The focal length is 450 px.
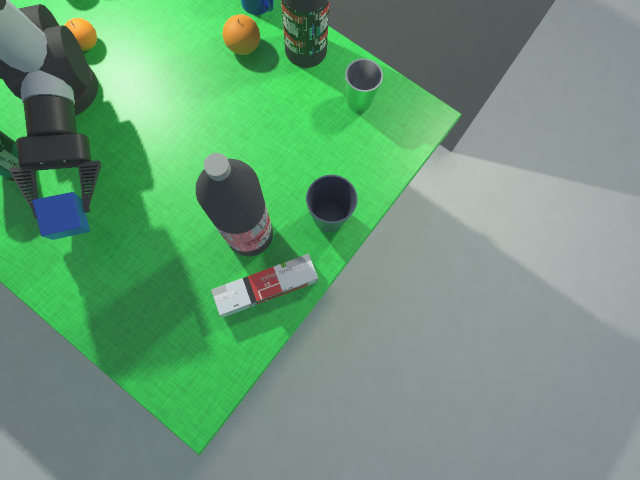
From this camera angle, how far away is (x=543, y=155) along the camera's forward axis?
5.635ft

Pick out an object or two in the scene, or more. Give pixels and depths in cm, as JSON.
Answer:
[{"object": "bottle", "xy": [235, 204], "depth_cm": 59.5}]

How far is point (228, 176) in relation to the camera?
559mm

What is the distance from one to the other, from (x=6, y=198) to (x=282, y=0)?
24.79 inches

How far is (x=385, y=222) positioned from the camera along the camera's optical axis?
163.6 centimetres

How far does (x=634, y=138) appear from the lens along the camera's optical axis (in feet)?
5.723

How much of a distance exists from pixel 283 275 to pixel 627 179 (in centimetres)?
154.9

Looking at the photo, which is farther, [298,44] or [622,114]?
[622,114]

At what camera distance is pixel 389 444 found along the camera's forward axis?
56.99 inches

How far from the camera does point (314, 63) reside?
931 millimetres

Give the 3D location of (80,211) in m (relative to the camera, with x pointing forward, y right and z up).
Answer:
(0.752, -0.398, 0.047)

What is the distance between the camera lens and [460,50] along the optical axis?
1277 millimetres

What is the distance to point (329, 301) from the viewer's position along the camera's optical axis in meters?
1.560

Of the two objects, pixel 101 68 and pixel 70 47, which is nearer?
pixel 70 47

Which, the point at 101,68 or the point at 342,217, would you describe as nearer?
the point at 342,217

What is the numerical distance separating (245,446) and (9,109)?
3.699 ft

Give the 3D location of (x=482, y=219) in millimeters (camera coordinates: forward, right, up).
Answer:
(1647, 591, 75)

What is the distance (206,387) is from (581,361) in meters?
1.322
